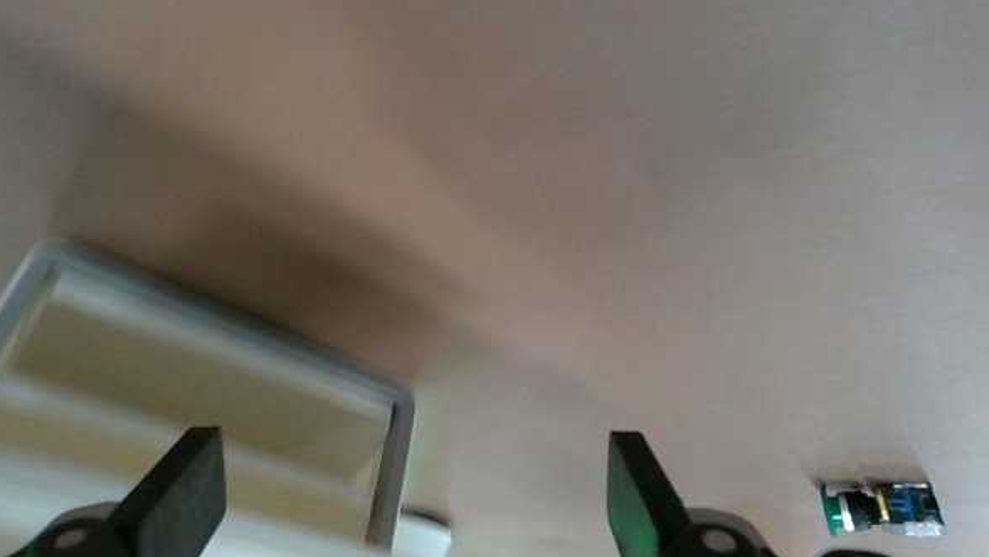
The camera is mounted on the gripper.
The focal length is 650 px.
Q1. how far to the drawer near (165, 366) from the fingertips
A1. 32.7 centimetres

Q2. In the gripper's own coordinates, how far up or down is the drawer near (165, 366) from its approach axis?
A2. 5.9 centimetres down

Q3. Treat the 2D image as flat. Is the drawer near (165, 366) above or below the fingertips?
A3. above

